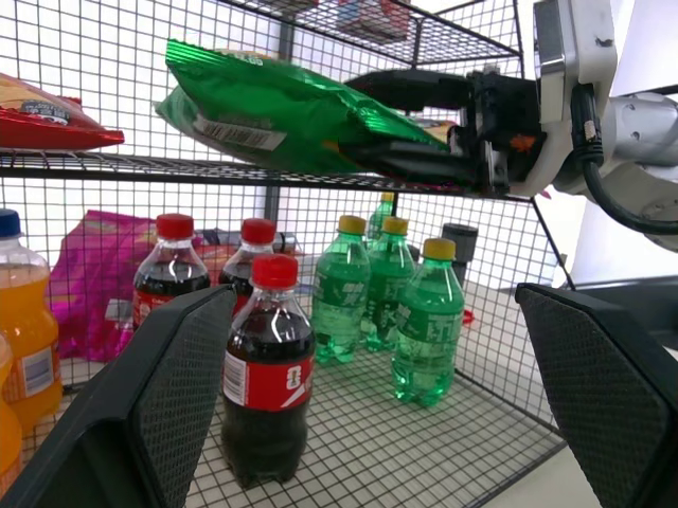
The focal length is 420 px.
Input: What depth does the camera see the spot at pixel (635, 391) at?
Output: Depth: 0.063m.
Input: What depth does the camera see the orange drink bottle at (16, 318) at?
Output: Depth: 0.274m.
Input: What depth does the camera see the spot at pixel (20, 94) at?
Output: Depth: 0.163m.
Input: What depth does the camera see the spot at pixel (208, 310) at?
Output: Depth: 0.085m.
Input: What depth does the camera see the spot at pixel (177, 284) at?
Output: Depth: 0.325m.
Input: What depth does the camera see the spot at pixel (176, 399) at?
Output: Depth: 0.069m.
